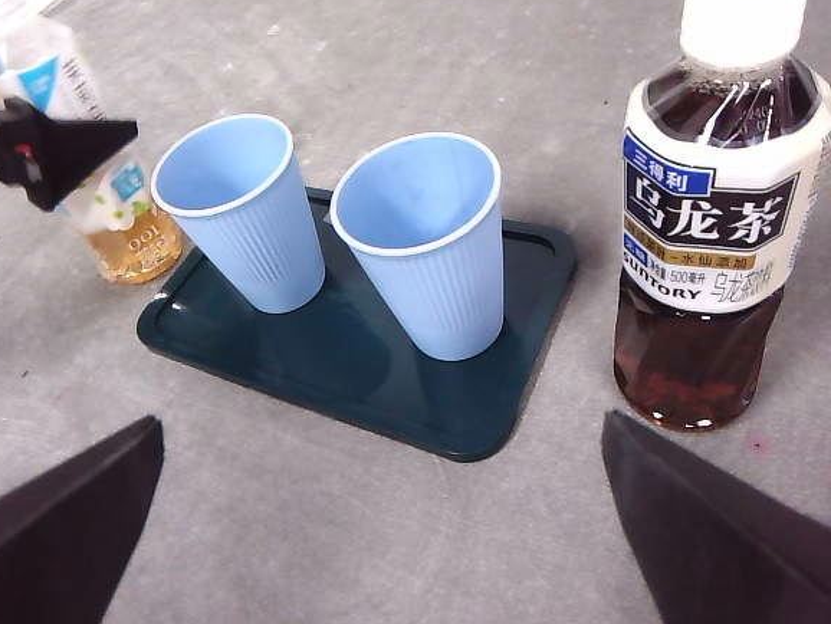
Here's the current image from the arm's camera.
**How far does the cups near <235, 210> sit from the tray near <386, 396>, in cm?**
12.9 cm

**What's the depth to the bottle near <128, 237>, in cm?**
44.4 cm

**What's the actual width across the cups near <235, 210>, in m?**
0.071 m

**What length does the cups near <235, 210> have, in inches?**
4.6 in

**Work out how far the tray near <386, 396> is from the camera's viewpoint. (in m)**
0.358 m

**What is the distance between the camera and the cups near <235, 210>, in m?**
0.339 m

